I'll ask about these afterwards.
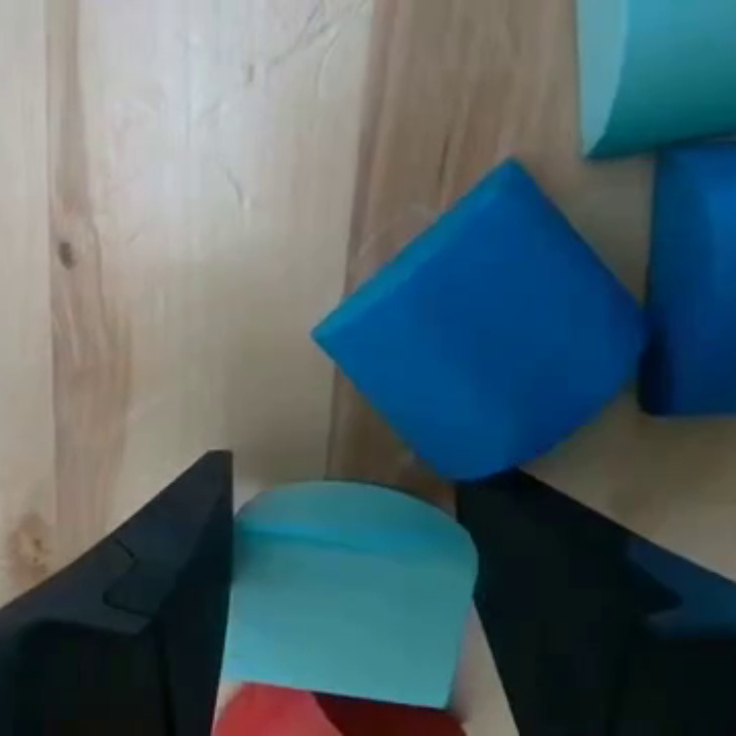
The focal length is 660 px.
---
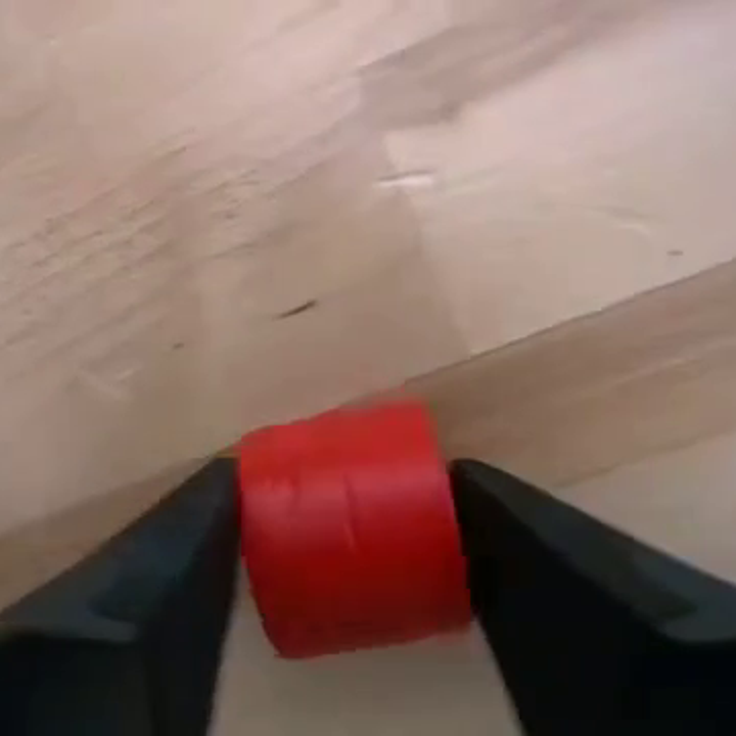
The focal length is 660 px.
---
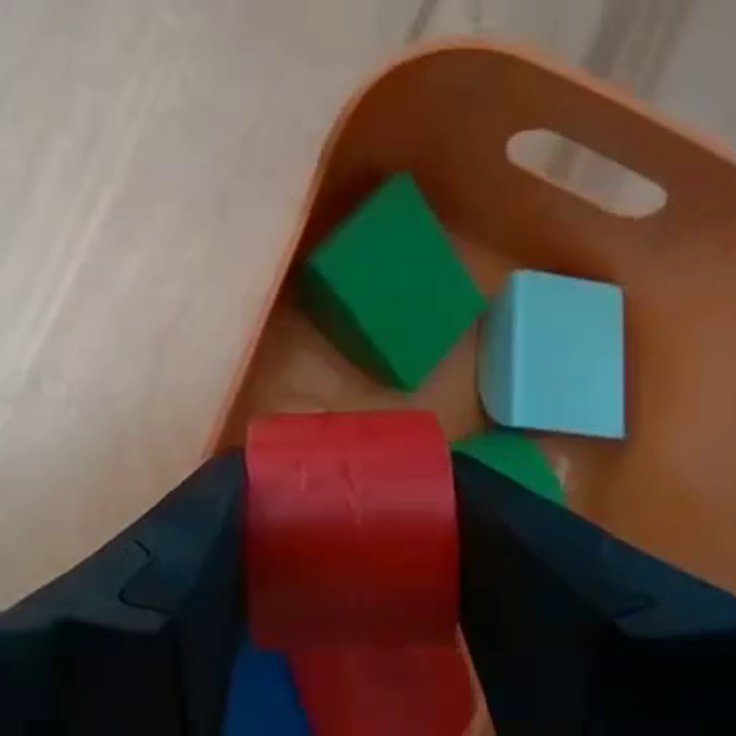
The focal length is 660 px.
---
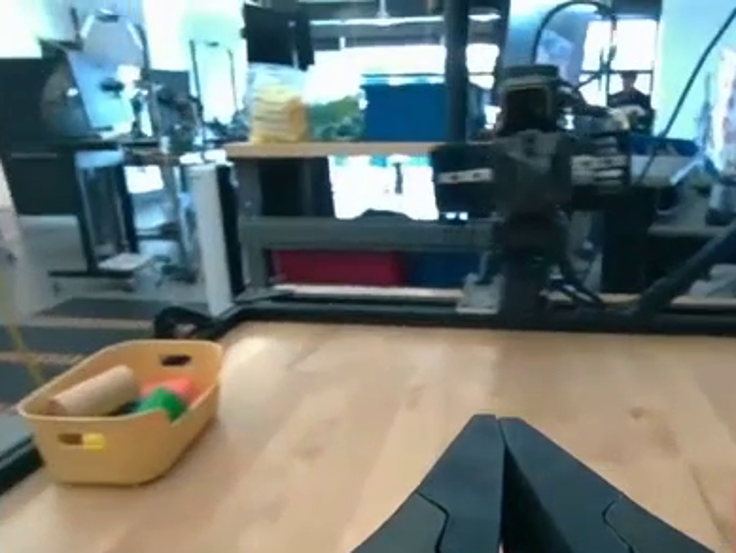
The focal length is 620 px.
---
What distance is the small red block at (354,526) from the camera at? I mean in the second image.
About 9.2 centimetres from the camera.

